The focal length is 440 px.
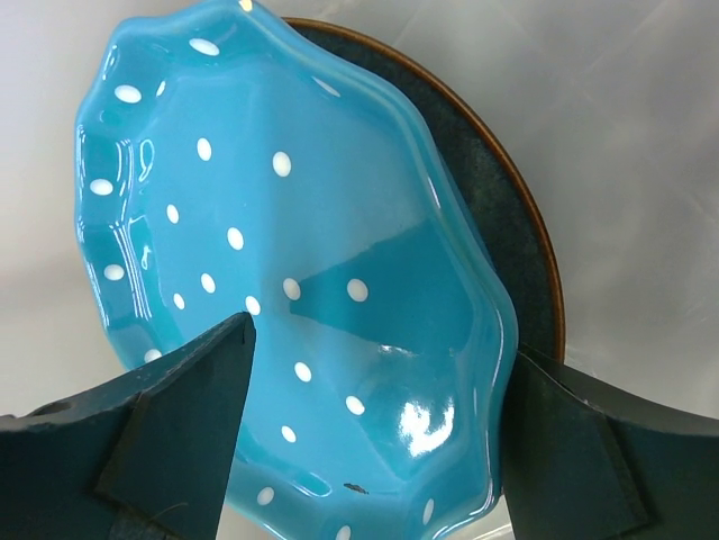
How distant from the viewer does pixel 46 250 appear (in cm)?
27.3

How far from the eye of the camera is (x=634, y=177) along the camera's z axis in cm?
13.4

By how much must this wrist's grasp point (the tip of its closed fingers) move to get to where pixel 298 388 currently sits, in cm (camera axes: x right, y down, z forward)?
(-2.3, 2.4, 1.9)

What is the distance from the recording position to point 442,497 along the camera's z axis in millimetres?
133

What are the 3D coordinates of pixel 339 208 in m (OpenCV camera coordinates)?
(-0.007, -0.020, 0.135)

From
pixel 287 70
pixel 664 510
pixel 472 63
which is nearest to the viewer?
pixel 664 510

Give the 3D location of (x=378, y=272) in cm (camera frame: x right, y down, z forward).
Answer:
(0.4, -0.1, 13.6)

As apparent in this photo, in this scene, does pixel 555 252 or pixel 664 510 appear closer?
pixel 664 510

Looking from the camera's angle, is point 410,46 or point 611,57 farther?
point 410,46

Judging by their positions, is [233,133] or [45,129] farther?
[45,129]

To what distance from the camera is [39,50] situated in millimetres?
227

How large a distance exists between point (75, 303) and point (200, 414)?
218mm

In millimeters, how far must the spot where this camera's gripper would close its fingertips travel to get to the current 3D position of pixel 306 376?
31

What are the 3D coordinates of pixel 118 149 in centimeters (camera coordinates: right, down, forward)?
(-9.8, -5.0, 17.4)

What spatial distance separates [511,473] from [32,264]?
30.7 cm

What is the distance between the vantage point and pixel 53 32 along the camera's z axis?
0.22 meters

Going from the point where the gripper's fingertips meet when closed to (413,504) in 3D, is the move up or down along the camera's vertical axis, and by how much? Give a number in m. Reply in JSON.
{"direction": "down", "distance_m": 0.057}

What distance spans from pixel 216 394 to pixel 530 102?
5.05 inches

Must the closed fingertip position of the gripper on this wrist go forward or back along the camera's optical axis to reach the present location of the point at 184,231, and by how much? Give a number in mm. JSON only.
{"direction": "forward", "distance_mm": 30}

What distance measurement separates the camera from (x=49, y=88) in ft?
0.76

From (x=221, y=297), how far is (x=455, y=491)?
4.44 inches

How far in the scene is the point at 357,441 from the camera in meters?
0.16

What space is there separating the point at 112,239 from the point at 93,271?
0.057 feet

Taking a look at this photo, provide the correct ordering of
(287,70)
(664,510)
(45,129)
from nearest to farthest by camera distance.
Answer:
1. (664,510)
2. (287,70)
3. (45,129)

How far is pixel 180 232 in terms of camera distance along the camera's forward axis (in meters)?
0.18

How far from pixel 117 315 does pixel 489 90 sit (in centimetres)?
18.3

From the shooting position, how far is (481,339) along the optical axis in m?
0.12
